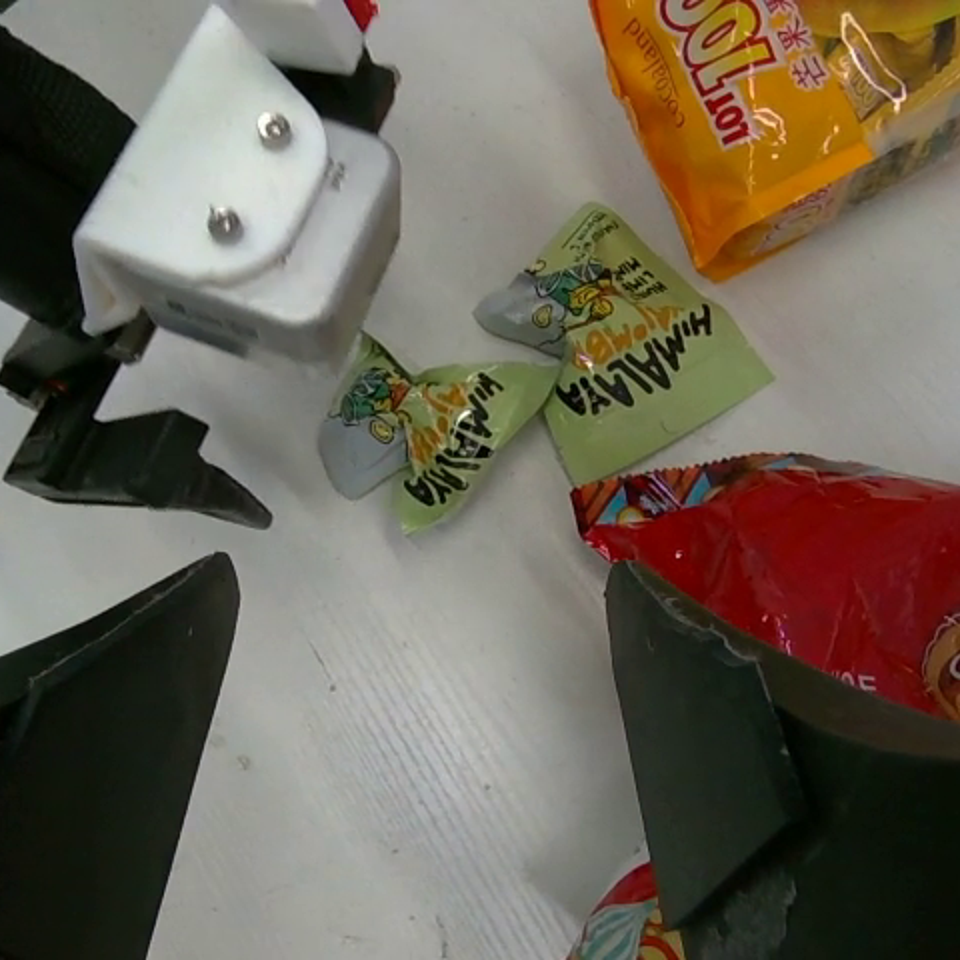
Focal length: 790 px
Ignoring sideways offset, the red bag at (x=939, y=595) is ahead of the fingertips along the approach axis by 31 mm.
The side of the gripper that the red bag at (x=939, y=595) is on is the right.
